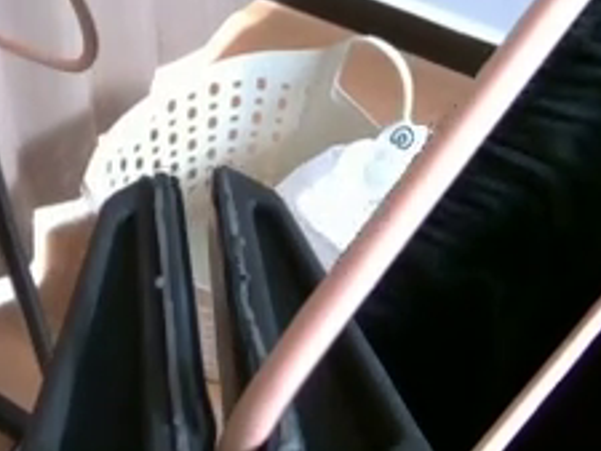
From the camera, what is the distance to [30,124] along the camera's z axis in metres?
1.24

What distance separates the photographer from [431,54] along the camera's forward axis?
5.983ft

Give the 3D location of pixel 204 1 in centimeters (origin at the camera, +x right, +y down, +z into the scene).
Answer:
(-18.4, -41.8, 163.9)

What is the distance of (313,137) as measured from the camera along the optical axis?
4.495 feet

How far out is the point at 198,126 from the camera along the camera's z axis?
1365 mm

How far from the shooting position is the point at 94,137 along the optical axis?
145.0 centimetres

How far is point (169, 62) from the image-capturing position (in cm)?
162.8

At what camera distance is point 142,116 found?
4.128 feet

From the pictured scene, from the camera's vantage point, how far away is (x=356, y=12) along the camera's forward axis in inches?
72.02

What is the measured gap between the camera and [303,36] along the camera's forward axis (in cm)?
183.4
